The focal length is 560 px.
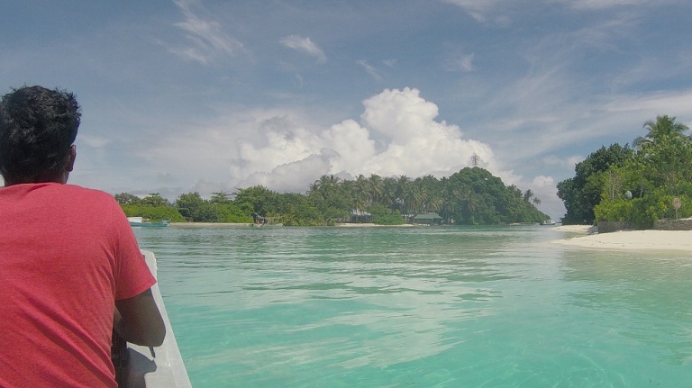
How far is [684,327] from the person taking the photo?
653cm

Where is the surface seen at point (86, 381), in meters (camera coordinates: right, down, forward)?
(-0.76, 0.55, 1.65)

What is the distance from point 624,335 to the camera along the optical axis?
20.3ft

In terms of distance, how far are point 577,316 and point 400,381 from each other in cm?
364

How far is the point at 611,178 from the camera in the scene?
46.9m

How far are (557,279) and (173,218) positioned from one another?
7430 cm

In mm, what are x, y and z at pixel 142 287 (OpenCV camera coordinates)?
(-646, 299, 1789)

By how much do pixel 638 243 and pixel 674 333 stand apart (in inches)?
751

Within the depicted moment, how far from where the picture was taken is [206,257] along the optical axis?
19070mm

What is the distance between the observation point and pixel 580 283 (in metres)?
10.9

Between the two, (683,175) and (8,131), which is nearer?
(8,131)

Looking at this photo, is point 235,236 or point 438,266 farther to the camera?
point 235,236

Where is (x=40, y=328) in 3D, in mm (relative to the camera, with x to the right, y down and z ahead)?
(-864, 381, 1598)

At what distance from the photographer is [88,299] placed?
65.4 inches

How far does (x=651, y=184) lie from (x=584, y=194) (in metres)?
28.8

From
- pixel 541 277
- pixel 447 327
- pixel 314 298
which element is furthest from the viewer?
pixel 541 277

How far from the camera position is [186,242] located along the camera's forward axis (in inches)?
1218

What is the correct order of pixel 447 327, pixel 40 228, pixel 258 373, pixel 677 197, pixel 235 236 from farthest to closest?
pixel 235 236 → pixel 677 197 → pixel 447 327 → pixel 258 373 → pixel 40 228

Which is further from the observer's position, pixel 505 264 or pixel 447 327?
pixel 505 264

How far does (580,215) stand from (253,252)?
187ft

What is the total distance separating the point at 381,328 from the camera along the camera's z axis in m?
6.86

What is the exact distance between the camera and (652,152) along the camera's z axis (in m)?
32.4

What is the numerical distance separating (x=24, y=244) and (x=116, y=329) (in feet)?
1.88
